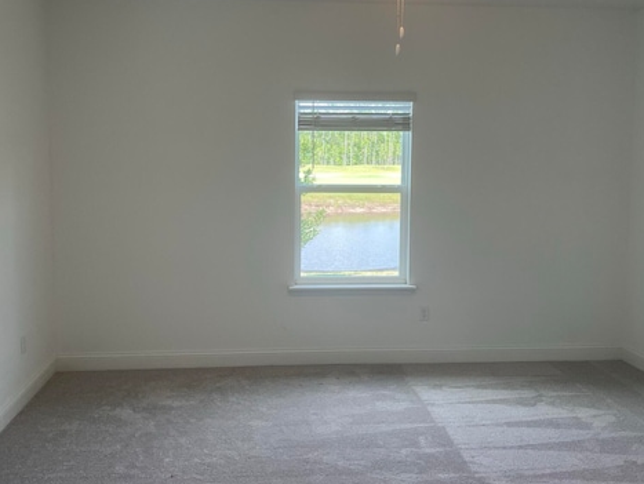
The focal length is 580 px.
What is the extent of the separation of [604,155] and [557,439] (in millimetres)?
2118

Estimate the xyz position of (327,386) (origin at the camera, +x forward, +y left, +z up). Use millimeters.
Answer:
(3723, -35, -922)

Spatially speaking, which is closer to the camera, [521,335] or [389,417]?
[389,417]

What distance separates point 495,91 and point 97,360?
332 centimetres

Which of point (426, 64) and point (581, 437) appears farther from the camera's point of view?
point (426, 64)

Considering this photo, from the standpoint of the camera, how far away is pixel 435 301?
13.6 feet

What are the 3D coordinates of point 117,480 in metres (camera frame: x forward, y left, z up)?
(2.62, 0.91, -1.07)

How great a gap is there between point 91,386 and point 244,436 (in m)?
1.24

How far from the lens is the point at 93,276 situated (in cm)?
389

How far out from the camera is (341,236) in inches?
164

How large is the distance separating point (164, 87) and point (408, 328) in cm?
238

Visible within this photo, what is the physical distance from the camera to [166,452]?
9.41ft

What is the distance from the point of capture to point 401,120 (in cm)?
399

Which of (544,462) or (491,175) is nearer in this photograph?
(544,462)

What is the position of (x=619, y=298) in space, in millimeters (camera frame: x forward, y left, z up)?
(4256, -2183, -411)

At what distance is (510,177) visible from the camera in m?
4.07

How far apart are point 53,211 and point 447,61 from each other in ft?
9.40

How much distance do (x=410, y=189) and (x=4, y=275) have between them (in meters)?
2.58

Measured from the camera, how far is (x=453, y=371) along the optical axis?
158 inches

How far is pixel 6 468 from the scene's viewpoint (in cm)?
271

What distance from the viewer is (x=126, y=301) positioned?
394 centimetres
